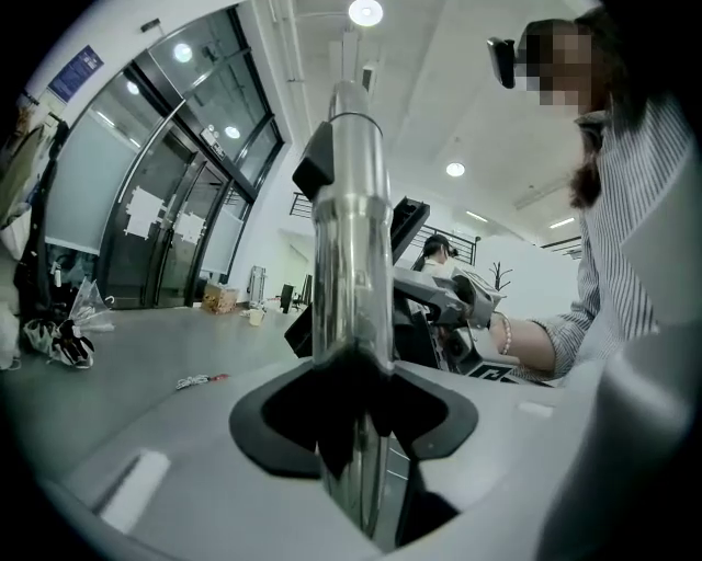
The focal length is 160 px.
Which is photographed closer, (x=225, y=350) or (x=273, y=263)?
(x=225, y=350)

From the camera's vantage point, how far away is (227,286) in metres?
2.918

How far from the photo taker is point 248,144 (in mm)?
2632

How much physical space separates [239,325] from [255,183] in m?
3.400

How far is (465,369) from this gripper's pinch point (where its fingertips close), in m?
0.139

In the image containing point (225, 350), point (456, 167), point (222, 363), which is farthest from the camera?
point (456, 167)

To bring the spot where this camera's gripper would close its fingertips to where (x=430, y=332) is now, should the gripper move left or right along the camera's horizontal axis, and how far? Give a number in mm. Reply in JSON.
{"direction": "right", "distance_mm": 97}

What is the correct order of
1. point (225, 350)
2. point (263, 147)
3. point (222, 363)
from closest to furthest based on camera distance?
point (222, 363)
point (225, 350)
point (263, 147)

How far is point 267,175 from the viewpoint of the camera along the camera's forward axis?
11.957 feet

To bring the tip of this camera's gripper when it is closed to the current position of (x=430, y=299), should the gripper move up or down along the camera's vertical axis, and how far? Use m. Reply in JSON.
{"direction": "up", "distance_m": 0.028}

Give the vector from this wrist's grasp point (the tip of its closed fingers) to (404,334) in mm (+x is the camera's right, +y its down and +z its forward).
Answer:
(59, 19, 88)

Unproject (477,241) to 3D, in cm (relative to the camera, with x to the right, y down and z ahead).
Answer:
(456.8, -131.3, 505.2)

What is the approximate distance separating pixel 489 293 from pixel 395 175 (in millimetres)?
6122

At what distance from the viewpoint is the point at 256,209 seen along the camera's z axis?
355.2 cm

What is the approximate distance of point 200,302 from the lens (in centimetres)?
259.6

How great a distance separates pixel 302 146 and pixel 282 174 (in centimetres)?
128.7

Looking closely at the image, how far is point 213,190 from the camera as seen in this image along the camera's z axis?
2.258m

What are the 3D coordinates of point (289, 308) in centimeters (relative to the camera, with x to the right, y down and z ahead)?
(-232.0, 114.7, 590.3)

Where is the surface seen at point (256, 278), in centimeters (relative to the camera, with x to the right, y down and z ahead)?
(-250.5, 2.7, 401.2)

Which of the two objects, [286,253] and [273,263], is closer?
[273,263]

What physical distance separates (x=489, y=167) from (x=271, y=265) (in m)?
7.700

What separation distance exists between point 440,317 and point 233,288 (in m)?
3.820

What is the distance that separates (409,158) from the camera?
4.422 m

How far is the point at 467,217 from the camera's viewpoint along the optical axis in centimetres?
550.7

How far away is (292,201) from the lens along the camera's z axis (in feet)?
16.463

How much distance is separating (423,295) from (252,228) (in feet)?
14.060

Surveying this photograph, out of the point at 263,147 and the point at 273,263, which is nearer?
the point at 263,147
